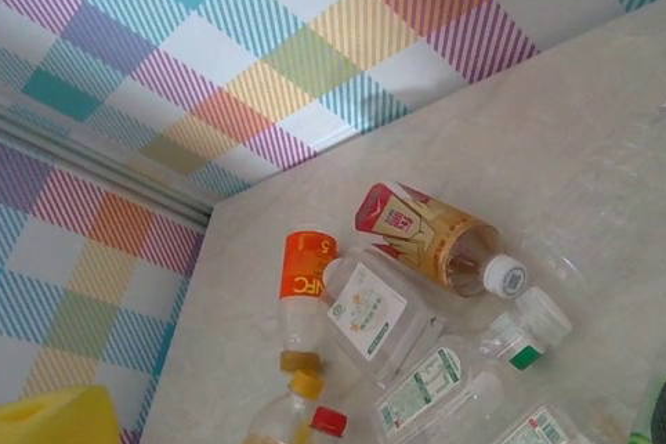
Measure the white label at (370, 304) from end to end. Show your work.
Real span: about 5.9 cm
Edges: (348, 338), (384, 283)
Span in the image = sqrt((384 - 348)^2 + (338 - 283)^2) = 66 px
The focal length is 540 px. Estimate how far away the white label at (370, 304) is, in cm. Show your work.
Depth = focal length * real span / span in the image = 540 * 5.9 / 66 = 48.3 cm
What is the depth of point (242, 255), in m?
0.81
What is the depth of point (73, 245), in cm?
84.6
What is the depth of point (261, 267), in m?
0.75
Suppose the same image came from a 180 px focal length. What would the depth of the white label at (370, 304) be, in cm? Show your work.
Depth = focal length * real span / span in the image = 180 * 5.9 / 66 = 16.1 cm
